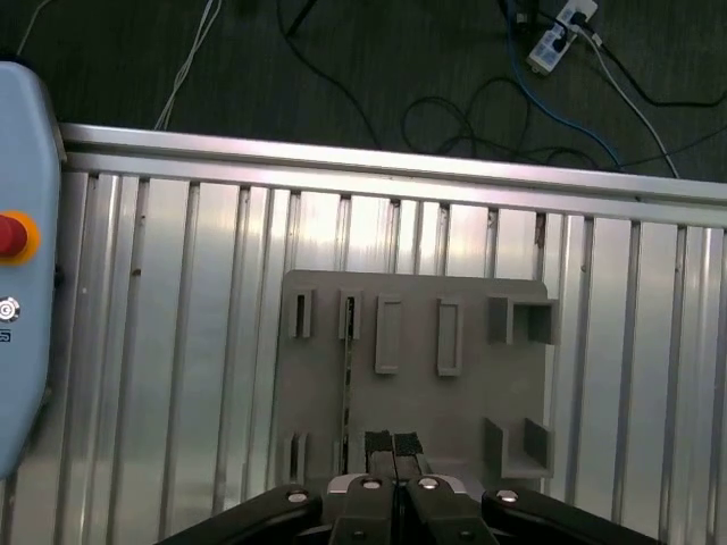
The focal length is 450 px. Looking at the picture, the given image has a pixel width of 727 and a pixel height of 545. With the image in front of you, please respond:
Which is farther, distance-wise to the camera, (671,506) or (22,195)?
(671,506)

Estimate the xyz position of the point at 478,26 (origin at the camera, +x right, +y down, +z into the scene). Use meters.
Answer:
(0.319, -0.689, 1.216)

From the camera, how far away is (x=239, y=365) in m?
0.351

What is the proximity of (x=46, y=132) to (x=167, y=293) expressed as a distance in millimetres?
139

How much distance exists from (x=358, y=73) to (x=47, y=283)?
1.068 metres

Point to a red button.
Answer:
(8, 236)

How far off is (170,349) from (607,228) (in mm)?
362

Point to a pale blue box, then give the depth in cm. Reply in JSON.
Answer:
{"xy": [24, 169], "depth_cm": 30.7}

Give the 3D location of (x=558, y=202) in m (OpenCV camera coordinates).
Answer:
(0.160, -0.062, 0.364)

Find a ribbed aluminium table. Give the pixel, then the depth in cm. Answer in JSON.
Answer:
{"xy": [172, 375], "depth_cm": 35.0}

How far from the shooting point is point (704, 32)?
124.9cm

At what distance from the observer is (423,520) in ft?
0.320

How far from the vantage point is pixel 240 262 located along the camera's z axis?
1.174 feet

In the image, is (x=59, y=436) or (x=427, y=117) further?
(x=427, y=117)

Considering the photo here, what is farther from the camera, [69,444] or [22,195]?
[69,444]

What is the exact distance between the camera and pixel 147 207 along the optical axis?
0.358 m

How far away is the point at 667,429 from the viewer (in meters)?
0.362

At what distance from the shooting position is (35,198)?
307 mm

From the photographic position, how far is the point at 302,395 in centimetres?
34.5

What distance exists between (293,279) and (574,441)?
0.258m
